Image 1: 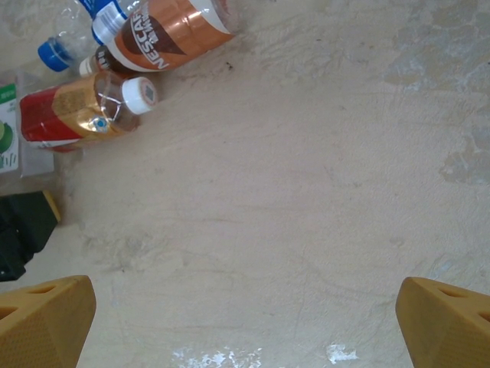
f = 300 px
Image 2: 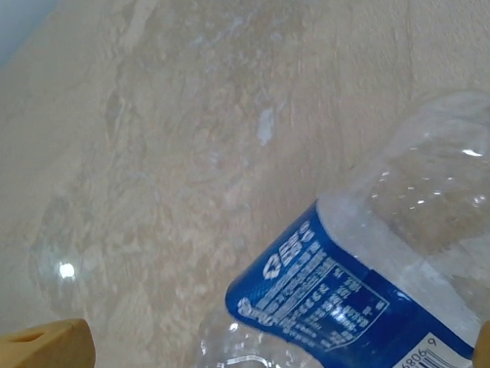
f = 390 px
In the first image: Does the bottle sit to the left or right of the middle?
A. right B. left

B

